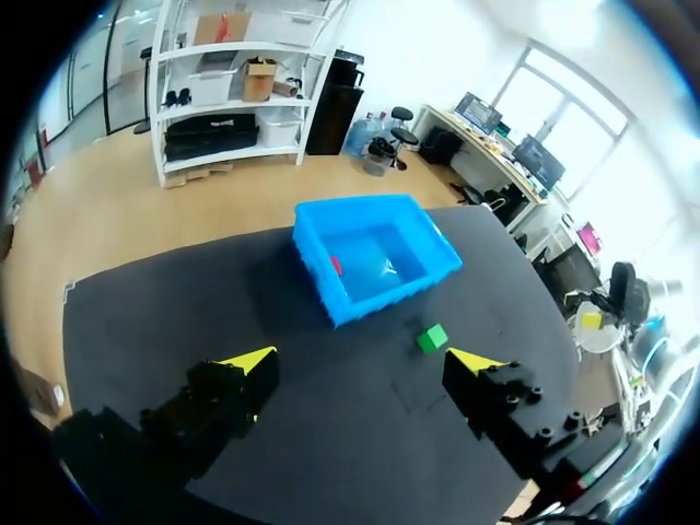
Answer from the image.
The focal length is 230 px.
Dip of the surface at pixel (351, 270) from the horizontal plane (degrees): 4 deg
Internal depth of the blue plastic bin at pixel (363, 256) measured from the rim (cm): 6.9 cm
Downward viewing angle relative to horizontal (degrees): 49 deg
